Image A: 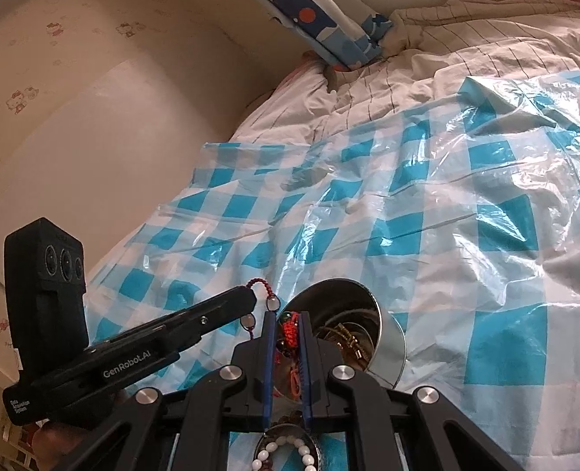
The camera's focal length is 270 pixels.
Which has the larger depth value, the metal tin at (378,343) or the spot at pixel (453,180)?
spot at pixel (453,180)
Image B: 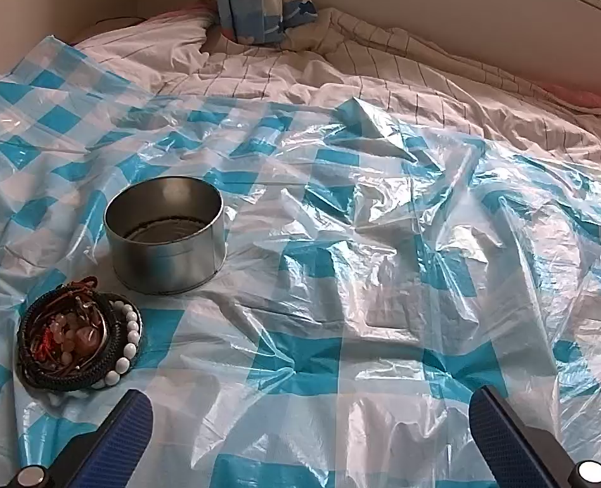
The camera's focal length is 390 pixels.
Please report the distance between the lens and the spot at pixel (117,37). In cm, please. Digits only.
69.7
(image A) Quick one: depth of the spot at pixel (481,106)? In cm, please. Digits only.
29.1
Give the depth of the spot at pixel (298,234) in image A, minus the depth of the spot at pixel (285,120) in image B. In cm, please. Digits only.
-25.8
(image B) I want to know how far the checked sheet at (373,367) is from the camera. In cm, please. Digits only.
23.7
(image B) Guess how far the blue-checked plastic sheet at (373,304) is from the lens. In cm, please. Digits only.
27.5
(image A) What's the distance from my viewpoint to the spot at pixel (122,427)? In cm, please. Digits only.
4.8
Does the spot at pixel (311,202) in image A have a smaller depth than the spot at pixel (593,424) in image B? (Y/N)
N.
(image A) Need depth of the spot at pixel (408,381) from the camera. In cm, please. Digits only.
15.1
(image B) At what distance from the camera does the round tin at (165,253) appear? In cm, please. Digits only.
26.1
